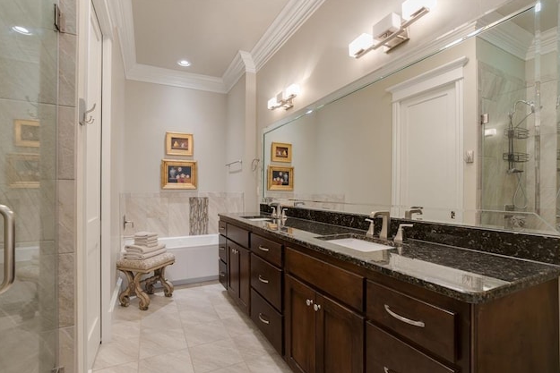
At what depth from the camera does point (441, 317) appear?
839mm

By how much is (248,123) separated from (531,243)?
2998 millimetres

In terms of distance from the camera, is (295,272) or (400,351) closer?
(400,351)

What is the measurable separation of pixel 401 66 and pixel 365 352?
4.89ft

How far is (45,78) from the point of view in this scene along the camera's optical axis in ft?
3.96

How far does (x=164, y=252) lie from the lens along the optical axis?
10.2 ft

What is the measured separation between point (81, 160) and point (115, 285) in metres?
1.98

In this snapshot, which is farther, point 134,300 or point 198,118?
point 198,118

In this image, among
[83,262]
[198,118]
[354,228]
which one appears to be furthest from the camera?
[198,118]

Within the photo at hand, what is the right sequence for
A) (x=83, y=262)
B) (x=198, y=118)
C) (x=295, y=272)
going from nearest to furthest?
(x=83, y=262)
(x=295, y=272)
(x=198, y=118)

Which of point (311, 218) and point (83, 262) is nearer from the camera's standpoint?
point (83, 262)

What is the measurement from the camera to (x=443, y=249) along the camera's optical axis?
132cm

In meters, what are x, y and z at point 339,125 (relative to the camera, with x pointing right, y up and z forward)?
(0.46, 0.47, 2.21)

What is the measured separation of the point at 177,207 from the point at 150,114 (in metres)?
1.34

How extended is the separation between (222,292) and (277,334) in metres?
1.57

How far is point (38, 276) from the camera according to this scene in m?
1.18

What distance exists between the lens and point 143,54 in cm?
348

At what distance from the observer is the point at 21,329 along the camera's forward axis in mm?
1087

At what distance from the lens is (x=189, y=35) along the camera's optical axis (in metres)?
3.05

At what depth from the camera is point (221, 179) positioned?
4.34 metres

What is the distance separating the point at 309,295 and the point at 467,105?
47.6 inches

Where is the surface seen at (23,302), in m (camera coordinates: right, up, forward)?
(-0.99, -0.45, 1.10)

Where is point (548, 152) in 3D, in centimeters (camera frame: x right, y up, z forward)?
(100, 13, 105)
